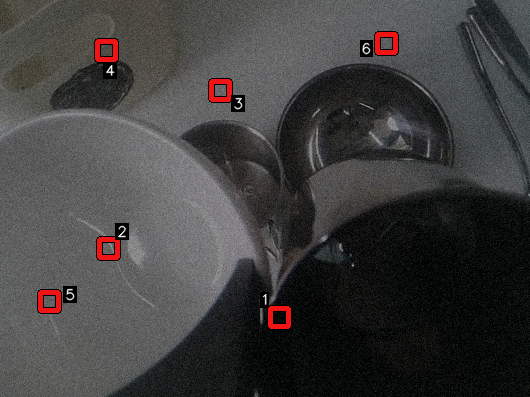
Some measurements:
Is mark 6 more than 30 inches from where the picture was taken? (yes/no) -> No
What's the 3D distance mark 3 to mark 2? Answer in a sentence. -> That's roughly 9.8 inches.
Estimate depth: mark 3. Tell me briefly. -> 14.9 inches or so.
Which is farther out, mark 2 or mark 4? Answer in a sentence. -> It would be mark 4.
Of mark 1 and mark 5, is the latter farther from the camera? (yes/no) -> Yes
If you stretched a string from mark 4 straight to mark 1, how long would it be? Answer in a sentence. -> They're about 10.3 inches apart.
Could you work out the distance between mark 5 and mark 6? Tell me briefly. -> Roughly 13.4 inches in a straight line.
